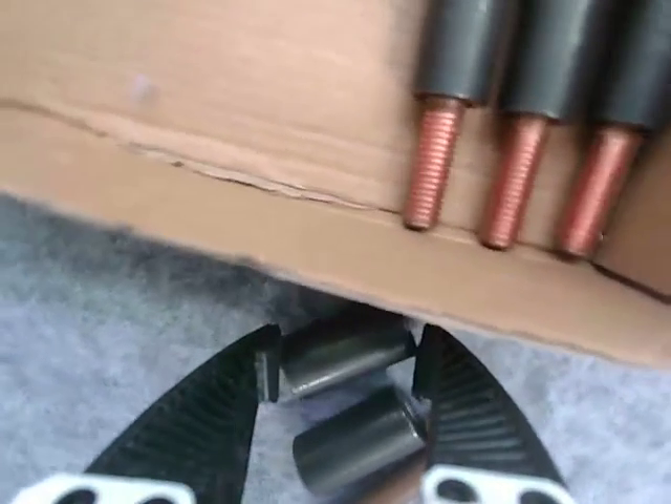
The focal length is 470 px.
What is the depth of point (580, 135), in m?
0.121
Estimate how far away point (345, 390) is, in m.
0.142
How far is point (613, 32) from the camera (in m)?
0.106
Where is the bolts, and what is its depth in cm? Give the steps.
Pixel: (514, 193)
Opposite edges: (493, 247), (532, 115)
Size in the image = √((532 - 493)² + (247 - 115)²) = 138 px
Real size ≈ 3.3 cm
Depth = focal length × real size / size in the image = 470 × 3.3 / 138 = 11.2 cm
